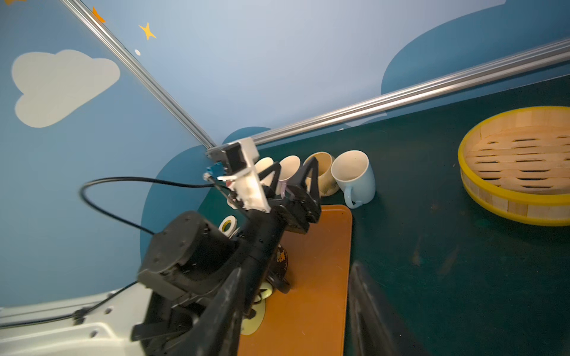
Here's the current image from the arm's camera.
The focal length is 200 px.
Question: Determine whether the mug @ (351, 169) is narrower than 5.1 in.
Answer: yep

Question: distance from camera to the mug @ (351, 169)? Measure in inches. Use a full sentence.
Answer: From where the picture was taken, the mug @ (351, 169) is about 18.5 in away.

